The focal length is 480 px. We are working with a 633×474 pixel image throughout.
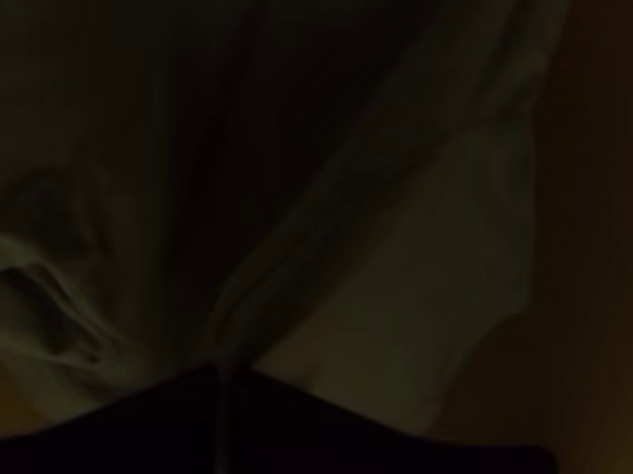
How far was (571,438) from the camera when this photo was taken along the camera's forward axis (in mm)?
224

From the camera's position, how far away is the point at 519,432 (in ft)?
0.73

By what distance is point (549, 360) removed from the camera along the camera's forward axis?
0.23 m

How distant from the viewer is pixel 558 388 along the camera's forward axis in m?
0.23

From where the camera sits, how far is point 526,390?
0.23 m

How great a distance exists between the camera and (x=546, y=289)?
0.751ft

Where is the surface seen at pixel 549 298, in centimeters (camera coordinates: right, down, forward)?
(12.5, 3.1, 23.0)

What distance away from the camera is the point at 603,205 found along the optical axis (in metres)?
0.24

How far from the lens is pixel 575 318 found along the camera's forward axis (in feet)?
0.76

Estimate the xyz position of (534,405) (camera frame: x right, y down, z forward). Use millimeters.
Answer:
(121, 88, 225)

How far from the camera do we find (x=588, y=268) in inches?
9.27
